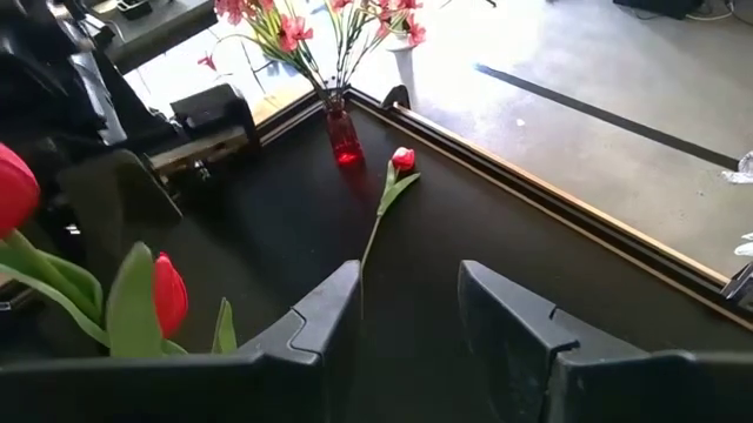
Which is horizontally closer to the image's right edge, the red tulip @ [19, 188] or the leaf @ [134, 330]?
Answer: The leaf.
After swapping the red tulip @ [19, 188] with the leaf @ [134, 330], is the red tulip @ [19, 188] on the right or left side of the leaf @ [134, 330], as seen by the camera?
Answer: Right.
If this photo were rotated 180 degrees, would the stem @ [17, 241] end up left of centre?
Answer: No.
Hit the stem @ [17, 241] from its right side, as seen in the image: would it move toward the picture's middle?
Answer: No.
